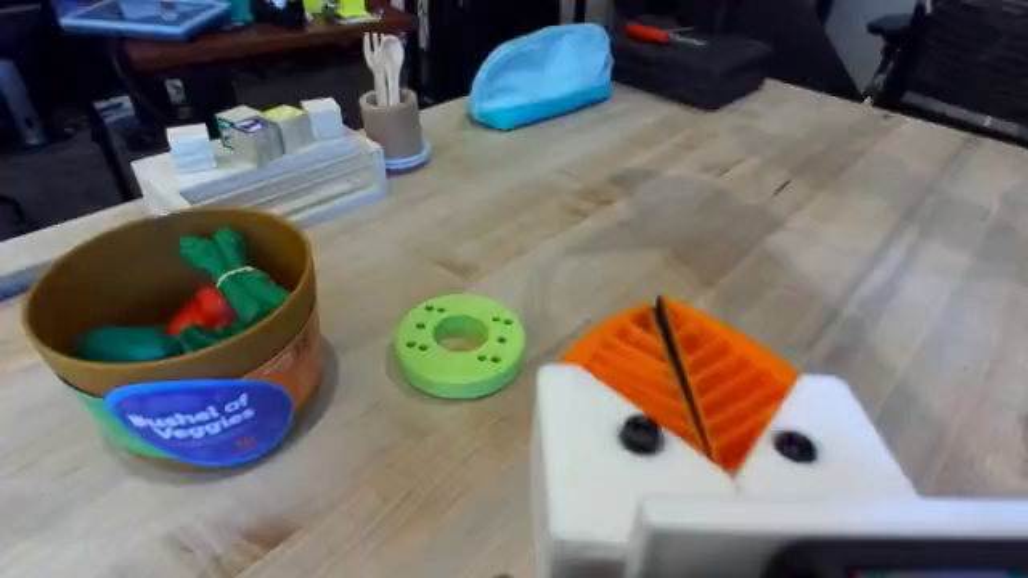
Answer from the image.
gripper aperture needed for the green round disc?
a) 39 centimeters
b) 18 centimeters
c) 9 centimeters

c

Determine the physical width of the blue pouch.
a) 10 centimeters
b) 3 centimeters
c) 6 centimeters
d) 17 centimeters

a

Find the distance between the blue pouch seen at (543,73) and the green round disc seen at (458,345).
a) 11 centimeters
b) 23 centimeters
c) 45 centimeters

c

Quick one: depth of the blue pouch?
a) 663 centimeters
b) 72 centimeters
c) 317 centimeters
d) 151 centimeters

b

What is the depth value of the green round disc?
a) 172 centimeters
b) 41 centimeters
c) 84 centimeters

b

